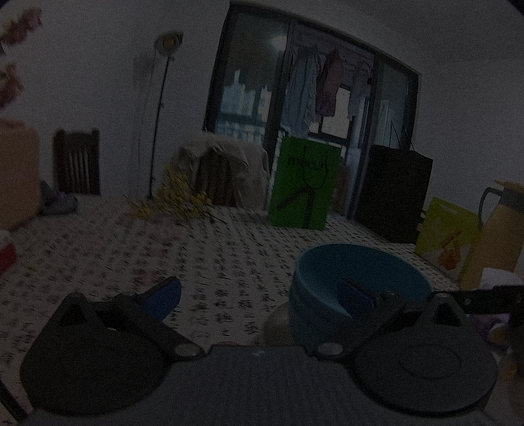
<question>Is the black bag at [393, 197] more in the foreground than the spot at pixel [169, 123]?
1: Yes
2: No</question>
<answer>1</answer>
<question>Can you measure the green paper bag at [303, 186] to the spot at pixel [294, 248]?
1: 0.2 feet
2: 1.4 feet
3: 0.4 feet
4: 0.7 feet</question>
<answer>4</answer>
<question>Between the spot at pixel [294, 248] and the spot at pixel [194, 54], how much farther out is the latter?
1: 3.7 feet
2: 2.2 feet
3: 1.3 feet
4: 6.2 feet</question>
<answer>1</answer>
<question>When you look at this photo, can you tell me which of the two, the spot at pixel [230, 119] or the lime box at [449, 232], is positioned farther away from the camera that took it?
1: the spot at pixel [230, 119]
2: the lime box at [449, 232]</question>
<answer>1</answer>
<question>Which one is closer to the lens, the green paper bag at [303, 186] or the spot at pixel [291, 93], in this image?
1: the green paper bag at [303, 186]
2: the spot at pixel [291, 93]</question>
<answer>1</answer>
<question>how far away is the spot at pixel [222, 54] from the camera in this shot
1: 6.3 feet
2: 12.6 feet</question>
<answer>1</answer>
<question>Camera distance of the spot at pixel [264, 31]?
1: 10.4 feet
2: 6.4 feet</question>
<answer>2</answer>
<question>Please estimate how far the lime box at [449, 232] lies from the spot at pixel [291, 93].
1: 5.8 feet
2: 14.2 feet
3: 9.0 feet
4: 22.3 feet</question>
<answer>3</answer>
